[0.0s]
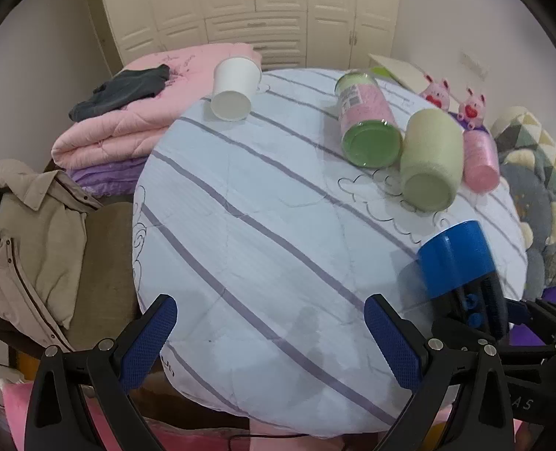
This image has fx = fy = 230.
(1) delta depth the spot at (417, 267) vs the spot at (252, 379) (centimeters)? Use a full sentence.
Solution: Relative to the spot at (252, 379), the spot at (417, 267) is further back by 3.1 centimetres.
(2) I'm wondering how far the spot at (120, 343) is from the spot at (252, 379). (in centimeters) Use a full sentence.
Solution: The direct distance between the spot at (252, 379) and the spot at (120, 343) works out to 9.7 centimetres.
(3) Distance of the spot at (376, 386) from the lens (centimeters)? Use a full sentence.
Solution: Relative to the camera, the spot at (376, 386) sits at a depth of 11.7 centimetres.
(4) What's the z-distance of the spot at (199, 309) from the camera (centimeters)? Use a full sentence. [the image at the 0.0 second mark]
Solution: The spot at (199, 309) appears at a camera distance of 14.9 centimetres.
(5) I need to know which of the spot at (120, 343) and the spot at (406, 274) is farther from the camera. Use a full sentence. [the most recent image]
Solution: Given the spot at (120, 343) and the spot at (406, 274), the farther one from the lens is the spot at (406, 274).
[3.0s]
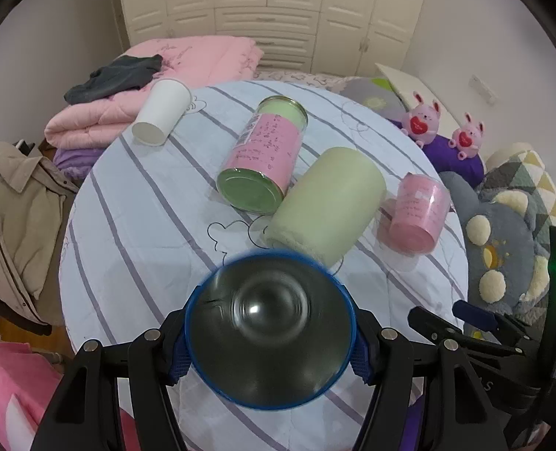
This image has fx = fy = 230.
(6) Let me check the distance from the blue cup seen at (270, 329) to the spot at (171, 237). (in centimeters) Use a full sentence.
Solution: A string stretched from the blue cup seen at (270, 329) to the spot at (171, 237) would measure 14.7 centimetres.
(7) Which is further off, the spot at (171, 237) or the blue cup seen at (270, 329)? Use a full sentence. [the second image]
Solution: Between the spot at (171, 237) and the blue cup seen at (270, 329), the one lying at greater depth is the spot at (171, 237).
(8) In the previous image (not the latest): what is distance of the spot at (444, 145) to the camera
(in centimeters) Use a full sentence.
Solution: The scene depth at the spot at (444, 145) is 15.4 centimetres.
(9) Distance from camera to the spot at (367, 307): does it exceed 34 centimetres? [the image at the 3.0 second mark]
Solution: no
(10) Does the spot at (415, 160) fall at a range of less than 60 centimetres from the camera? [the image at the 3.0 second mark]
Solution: yes
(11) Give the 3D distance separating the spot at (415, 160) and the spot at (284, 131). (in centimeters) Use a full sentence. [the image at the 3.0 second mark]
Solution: The Euclidean distance from the spot at (415, 160) to the spot at (284, 131) measures 19.6 centimetres.
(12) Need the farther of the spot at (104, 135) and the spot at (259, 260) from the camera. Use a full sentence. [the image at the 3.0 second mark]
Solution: From the camera's viewpoint, the farther of the spot at (104, 135) and the spot at (259, 260) is the spot at (104, 135).
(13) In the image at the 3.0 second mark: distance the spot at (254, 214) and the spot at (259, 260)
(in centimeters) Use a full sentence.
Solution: The estimated distance from the spot at (259, 260) to the spot at (254, 214) is 11.9 centimetres.
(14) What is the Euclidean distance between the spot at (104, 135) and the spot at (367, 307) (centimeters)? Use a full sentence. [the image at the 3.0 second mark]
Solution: The Euclidean distance from the spot at (104, 135) to the spot at (367, 307) measures 77.2 centimetres.
